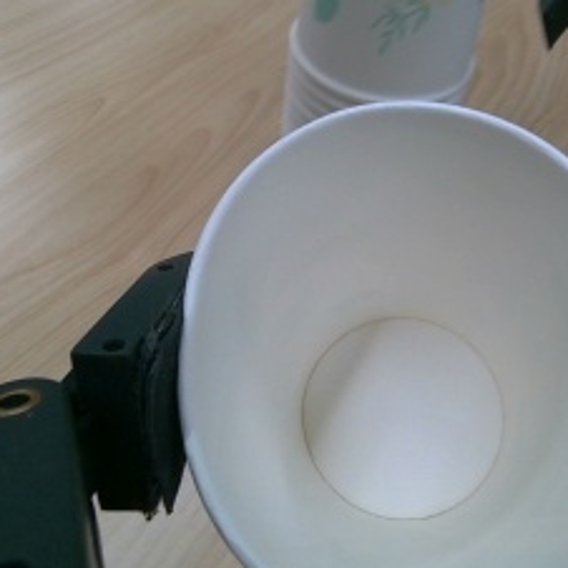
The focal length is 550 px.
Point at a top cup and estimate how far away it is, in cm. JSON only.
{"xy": [388, 28], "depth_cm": 17.6}
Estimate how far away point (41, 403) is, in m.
0.065
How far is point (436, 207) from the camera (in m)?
0.102
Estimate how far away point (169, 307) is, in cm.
7.9
